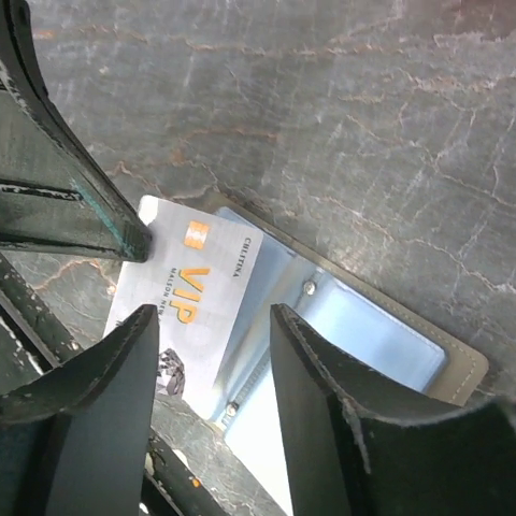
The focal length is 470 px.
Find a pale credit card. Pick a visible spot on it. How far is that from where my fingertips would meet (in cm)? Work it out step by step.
Where the fingertips would meet: pixel (214, 313), depth ≈ 14.9 cm
Pale credit card: pixel (190, 280), depth ≈ 20.1 cm
Forward = object depth − fingertip depth = 20.1 − 14.9 = 5.2 cm
Right of the fingertips ≈ -1.1 cm
Down from the fingertips ≈ -0.8 cm
Distance = √(forward² + right² + down²) = √(5.2² + (-1.1)² + (-0.8)²) = 5.4 cm
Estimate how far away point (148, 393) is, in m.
0.12
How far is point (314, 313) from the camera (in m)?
0.21
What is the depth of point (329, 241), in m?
0.23
